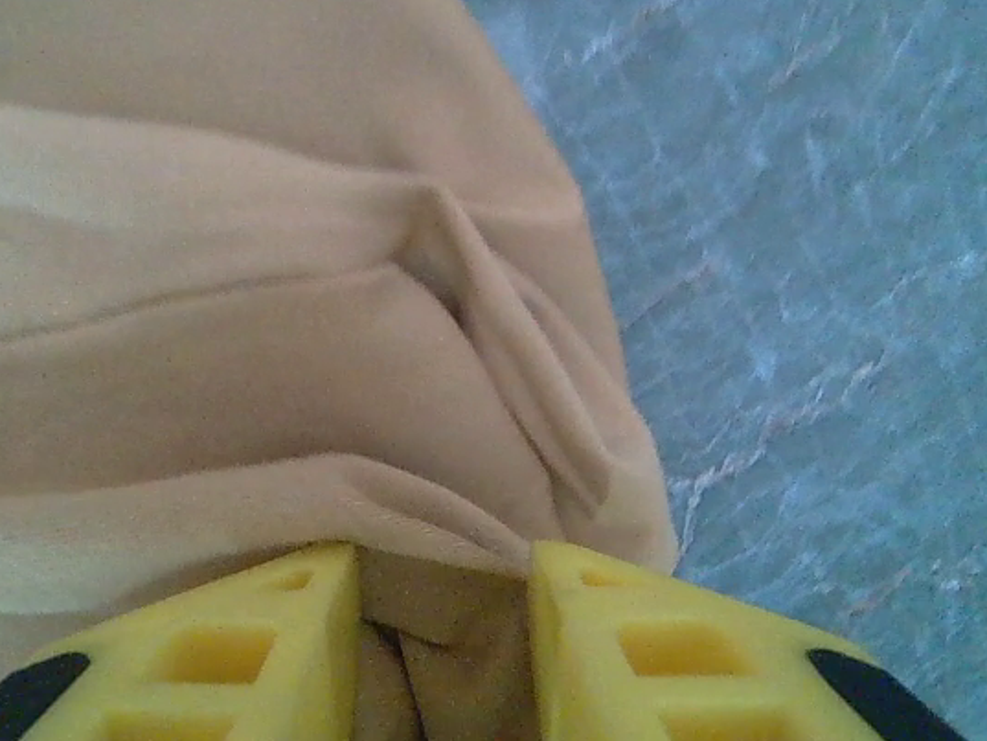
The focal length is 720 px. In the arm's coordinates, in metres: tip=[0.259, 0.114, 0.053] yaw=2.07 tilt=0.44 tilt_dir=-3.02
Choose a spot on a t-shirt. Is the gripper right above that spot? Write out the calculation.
T-shirt: pixel (217, 331)
Where the gripper would land: (446, 575)
Offset right in the image ≈ -0.030 m
Offset up in the image ≈ 0.031 m
Image right, in the arm's axes = (cos(yaw), sin(yaw)) = (cos(2.07), sin(2.07)) = (-0.479, 0.878)
Image up, in the arm's axes = (-sin(yaw), cos(yaw)) = (-0.878, -0.479)
Move = offset right × image right + offset up × image up = -0.030 × (-0.479, 0.878) + 0.031 × (-0.878, -0.479) = (-0.013, -0.041) m
New position = tip + move = (0.259, 0.114) + (-0.013, -0.041) = (0.246, 0.073) m
Distance to move = √((-0.013)² + (-0.041)²) = 0.043 m
Lined up (within 0.02 m)? 0.043 ≥ 0.02, so no
